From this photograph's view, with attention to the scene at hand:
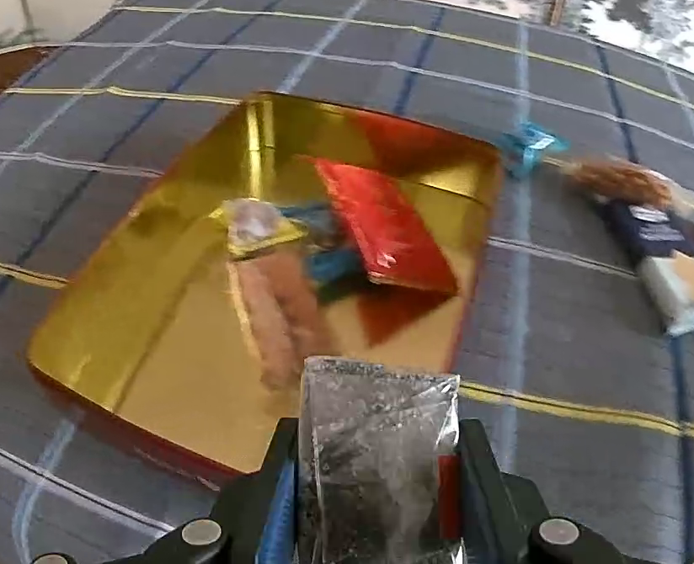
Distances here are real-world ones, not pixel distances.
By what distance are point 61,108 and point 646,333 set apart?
0.524 meters

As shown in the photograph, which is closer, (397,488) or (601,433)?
(397,488)

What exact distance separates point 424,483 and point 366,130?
27.1cm

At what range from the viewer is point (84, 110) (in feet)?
1.393

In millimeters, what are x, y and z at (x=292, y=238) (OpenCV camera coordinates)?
(-30, -24, 288)

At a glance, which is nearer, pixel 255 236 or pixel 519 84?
pixel 255 236

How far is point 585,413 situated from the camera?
9.48 inches

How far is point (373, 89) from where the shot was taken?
0.445 m

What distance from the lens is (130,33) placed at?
544 mm

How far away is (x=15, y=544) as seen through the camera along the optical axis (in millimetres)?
187

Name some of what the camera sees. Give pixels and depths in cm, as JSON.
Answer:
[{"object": "red flat packet", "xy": [384, 228], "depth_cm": 28.3}, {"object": "pinkish long packet", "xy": [279, 320], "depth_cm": 25.1}, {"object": "blue-grey checked tablecloth", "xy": [595, 369], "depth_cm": 25.9}]

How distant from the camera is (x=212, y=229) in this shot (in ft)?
1.049

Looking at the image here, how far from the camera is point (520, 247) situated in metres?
0.319

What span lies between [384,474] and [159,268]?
23.2 centimetres

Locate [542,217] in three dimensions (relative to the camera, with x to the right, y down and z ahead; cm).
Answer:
(13.4, -4.5, 33.8)

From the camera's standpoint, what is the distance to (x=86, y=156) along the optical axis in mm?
374

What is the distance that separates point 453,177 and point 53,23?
59.00 inches

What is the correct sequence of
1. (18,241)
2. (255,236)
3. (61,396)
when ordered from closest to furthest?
(61,396), (255,236), (18,241)
